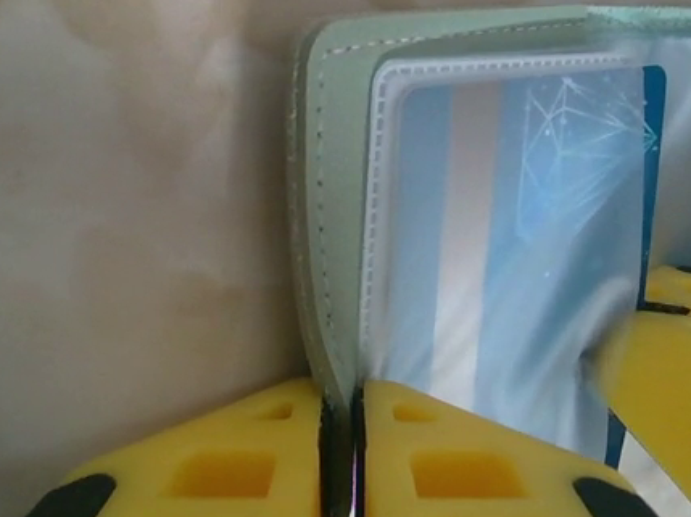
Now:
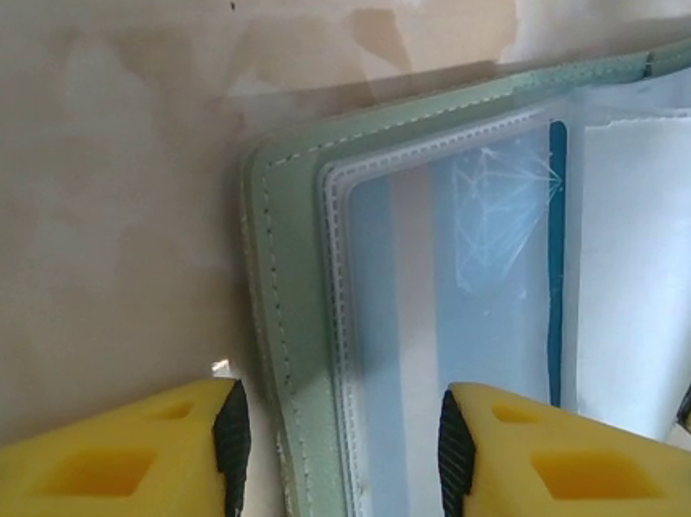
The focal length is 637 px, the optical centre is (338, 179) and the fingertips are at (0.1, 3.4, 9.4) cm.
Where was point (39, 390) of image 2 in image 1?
out of view
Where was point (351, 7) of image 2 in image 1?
out of view
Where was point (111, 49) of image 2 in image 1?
[52, 10]
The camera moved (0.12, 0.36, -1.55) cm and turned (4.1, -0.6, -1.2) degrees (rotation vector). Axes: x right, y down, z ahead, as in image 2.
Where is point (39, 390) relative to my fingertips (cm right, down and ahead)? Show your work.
Match in image 1: out of view, so can't triangulate
Depth ≈ 8.0 cm
Right of the camera = (x − centre x) × depth / focal length = (39 − 338) × 8.0 / 637 = -3.8 cm
Down from the camera = (y − centre y) × depth / focal length = (390 − 179) × 8.0 / 637 = 2.6 cm
Offset = (right, down, depth) − fingertips = (-3.8, 2.6, 8.0) − (0.1, 3.4, 9.4) = (-3.9, -0.8, -1.4) cm
If I closed now, would that point be between the fingertips? maybe
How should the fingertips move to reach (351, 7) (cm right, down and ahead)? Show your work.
Match in image 1: out of view, so can't triangulate
Depth ≈ 9.7 cm
Right of the camera = (x − centre x) × depth / focal length = (351 − 338) × 9.7 / 637 = 0.2 cm
Down from the camera = (y − centre y) × depth / focal length = (7 − 179) × 9.7 / 637 = -2.6 cm
Offset = (right, down, depth) − fingertips = (0.2, -2.6, 9.7) − (0.1, 3.4, 9.4) = (0.1, -6.0, 0.3) cm
If I closed now, would that point be between the fingertips? no
